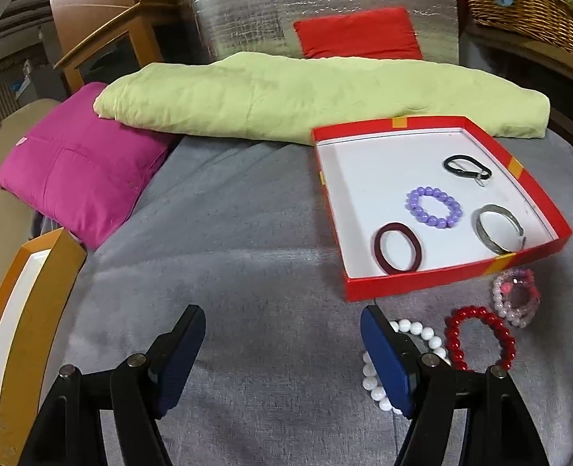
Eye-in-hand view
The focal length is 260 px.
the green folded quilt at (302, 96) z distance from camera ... 348 millimetres
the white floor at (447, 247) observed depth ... 199 millimetres
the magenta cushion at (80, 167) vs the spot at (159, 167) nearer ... the magenta cushion at (80, 167)
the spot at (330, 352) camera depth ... 165 millimetres
